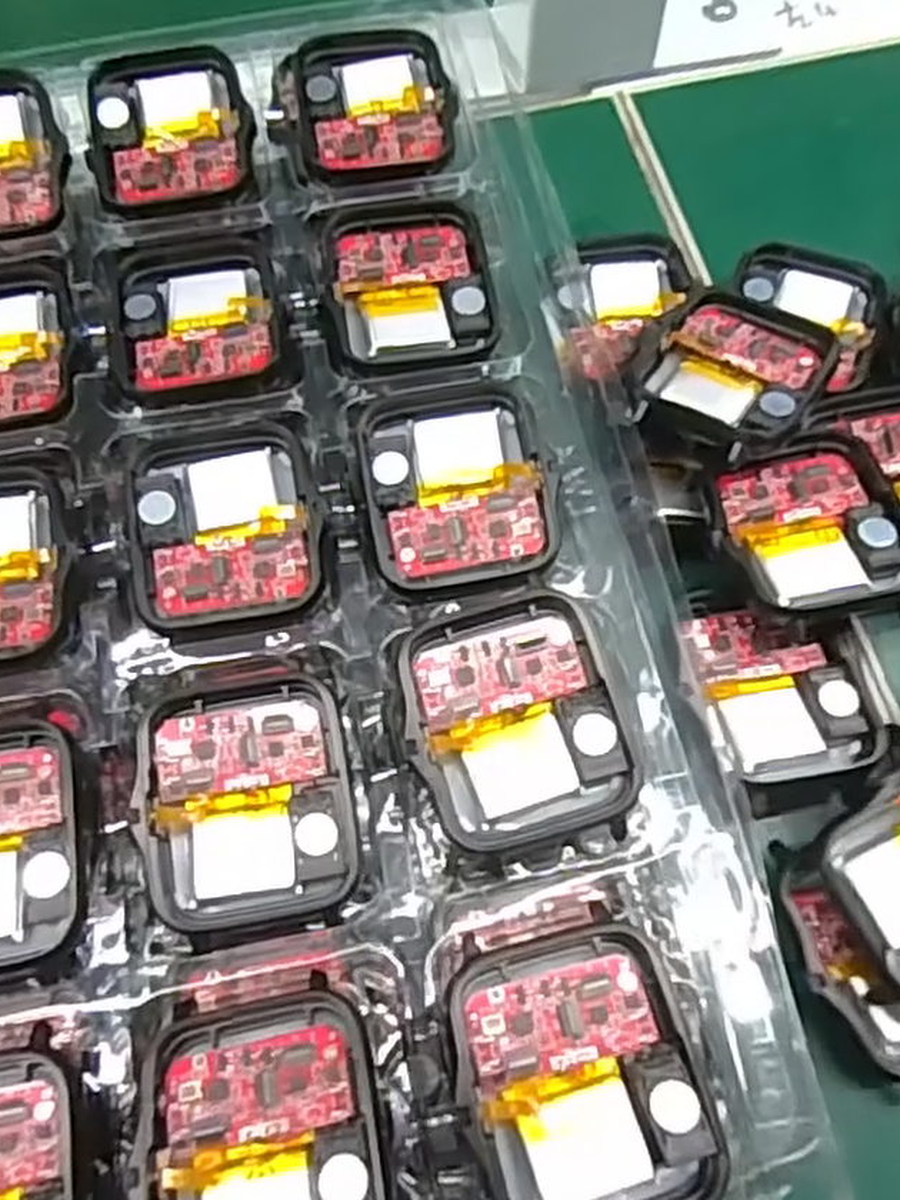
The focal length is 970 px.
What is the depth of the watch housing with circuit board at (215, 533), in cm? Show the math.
Edge pixels: (225, 446), (225, 623)
Actual span ~ 3.6 cm
Span in the image = 623 - 446 = 177 px
Depth = focal length * actual span / span in the image = 970 * 3.6 / 177 = 19.7 cm
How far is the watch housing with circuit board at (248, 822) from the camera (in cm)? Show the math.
Edge pixels: (248, 691), (248, 928)
Actual span ~ 4.2 cm
Span in the image = 928 - 691 = 237 px
Depth = focal length * actual span / span in the image = 970 * 4.2 / 237 = 17.2 cm
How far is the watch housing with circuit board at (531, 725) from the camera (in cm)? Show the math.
Edge pixels: (478, 615), (546, 839)
Actual span ~ 4.2 cm
Span in the image = sqrt((546 - 478)**2 + (839 - 615)**2) = 234 px
Depth = focal length * actual span / span in the image = 970 * 4.2 / 234 = 17.4 cm
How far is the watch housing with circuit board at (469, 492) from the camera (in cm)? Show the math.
Edge pixels: (440, 401), (472, 582)
Actual span ~ 3.8 cm
Span in the image = sqrt((472 - 440)**2 + (582 - 401)**2) = 184 px
Depth = focal length * actual span / span in the image = 970 * 3.8 / 184 = 20.0 cm
